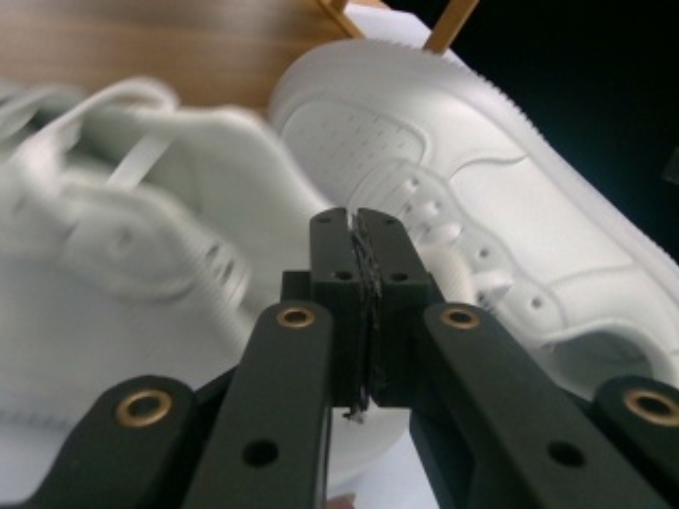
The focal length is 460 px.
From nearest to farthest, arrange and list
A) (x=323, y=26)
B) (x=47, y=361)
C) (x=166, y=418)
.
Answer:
1. (x=166, y=418)
2. (x=47, y=361)
3. (x=323, y=26)

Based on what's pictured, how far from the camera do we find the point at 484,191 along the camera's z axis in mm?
222

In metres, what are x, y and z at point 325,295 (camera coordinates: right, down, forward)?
(-0.003, 0.008, 0.085)

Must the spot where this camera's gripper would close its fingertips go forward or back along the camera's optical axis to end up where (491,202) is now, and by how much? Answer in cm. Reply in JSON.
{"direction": "forward", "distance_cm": 10.8}

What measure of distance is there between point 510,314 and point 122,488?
190 mm

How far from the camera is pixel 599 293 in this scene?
21.3 centimetres

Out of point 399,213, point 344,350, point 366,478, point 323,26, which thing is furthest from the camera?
point 323,26

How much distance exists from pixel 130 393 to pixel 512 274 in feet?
0.600

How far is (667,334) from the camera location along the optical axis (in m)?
0.224

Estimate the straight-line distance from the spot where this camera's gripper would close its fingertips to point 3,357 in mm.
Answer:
123

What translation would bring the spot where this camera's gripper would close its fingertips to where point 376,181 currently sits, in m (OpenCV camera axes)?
(0.013, -0.044, 0.122)

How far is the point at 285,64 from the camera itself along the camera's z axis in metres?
0.377

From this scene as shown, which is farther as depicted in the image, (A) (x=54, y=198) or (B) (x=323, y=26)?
(B) (x=323, y=26)

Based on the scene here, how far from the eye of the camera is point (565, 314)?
0.678 ft

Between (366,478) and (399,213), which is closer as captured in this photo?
(366,478)

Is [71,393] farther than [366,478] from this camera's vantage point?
No

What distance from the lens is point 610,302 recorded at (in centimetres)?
21.5

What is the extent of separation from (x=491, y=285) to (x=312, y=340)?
0.154 metres

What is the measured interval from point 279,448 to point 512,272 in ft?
0.590

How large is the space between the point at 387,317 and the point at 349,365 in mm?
12

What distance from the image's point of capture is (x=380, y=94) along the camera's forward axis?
230 mm

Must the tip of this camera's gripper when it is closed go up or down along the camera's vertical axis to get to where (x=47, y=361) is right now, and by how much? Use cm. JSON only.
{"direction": "down", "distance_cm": 2.9}

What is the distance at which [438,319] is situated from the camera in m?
0.078

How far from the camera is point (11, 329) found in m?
0.139

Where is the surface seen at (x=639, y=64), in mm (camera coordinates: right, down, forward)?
(589, -373, 920)

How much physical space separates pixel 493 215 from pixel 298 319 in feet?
0.537

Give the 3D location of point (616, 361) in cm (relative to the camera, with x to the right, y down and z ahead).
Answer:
(17.0, 6.6, 28.8)
